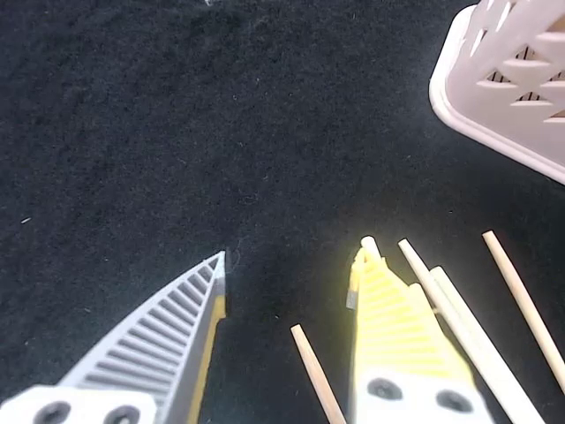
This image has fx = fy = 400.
Taking depth into account, what's the distance between the spot at x=147, y=298 and the spot at x=533, y=139? A rough figure will do. Reply in plain English.
=> Straight-line distance, the spot at x=147, y=298 to the spot at x=533, y=139: 177 millimeters.
Taking depth into account, what's the distance between the spot at x=212, y=105 and the spot at x=126, y=280? A rough figure will do. Reply in plain English.
=> Straight-line distance, the spot at x=212, y=105 to the spot at x=126, y=280: 80 millimeters.
Taking depth into account, what's the distance between the spot at x=178, y=21 and the spot at x=26, y=156? A rough figure will do. Reply in plain English.
=> Straight-line distance, the spot at x=178, y=21 to the spot at x=26, y=156: 87 millimeters.
Tell me the distance from the viewpoint to the spot at x=212, y=105. A rough figure will do. Use a full sentence.
=> The spot at x=212, y=105 is at a depth of 174 millimeters.
Tell me which of the spot at x=126, y=280 and the spot at x=401, y=172 sits nearer to the lens. Use a full sentence.
=> Of the spot at x=126, y=280 and the spot at x=401, y=172, nearest the camera position is the spot at x=126, y=280.
I'd like to know which is nearer the camera: the spot at x=178, y=21 or the spot at x=147, y=298. Use a full sentence.
=> For the spot at x=178, y=21 versus the spot at x=147, y=298, closer to the camera is the spot at x=147, y=298.
Tell me how far into the scene the spot at x=533, y=139 sits, measured from the camera. A rough figure will do. Use a full sentence.
=> The spot at x=533, y=139 sits 178 millimeters from the camera.
Looking at this photo, what's the depth of the spot at x=26, y=156? A rough figure will do. Use a full sentence.
=> From the viewpoint of this photo, the spot at x=26, y=156 is 159 millimeters away.
